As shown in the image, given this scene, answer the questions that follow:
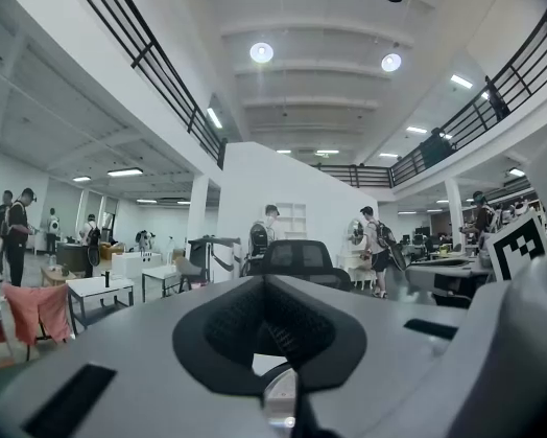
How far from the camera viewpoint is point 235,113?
5232 mm

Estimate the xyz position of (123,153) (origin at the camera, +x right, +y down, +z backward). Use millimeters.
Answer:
(-3418, -1404, -2527)

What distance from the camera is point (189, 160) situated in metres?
2.781

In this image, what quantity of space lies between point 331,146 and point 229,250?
9240 millimetres

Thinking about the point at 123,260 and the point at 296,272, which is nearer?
the point at 296,272

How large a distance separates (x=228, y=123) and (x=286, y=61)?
3389 millimetres

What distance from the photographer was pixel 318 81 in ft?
16.103

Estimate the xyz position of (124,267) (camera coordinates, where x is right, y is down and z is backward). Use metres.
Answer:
(-4.733, 1.730, -3.883)

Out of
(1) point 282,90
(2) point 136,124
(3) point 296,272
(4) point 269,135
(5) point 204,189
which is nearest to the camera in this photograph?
(3) point 296,272

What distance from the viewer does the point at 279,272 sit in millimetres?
840

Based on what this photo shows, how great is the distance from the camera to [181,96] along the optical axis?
2.245 metres

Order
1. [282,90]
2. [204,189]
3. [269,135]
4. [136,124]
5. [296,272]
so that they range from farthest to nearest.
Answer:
[269,135] > [282,90] > [204,189] > [136,124] > [296,272]

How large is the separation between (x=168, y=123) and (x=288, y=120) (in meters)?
6.525

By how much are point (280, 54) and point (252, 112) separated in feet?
9.805

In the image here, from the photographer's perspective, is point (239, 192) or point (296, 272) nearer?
point (296, 272)

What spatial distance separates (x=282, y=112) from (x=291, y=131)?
142.5 centimetres

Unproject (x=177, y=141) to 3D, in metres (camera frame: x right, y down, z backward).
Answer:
(-1.713, -1.356, -2.336)

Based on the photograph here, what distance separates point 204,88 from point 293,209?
4242mm

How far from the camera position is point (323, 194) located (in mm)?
4331

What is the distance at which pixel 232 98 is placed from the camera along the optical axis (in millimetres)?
4644

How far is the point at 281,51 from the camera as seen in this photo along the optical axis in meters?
3.644

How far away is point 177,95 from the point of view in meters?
2.294
